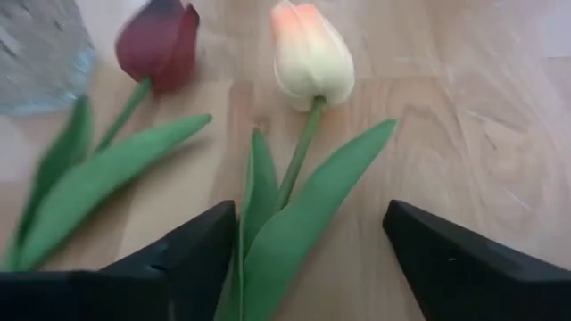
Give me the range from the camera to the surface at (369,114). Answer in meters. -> 0.125 meters from the camera.
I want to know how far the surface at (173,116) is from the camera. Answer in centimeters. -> It's 13.8 centimeters away.
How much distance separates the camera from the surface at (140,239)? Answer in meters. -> 0.113 meters.
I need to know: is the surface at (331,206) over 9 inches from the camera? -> No.
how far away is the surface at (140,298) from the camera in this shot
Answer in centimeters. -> Its depth is about 4.8 centimeters.
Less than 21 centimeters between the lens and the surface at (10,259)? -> Yes.
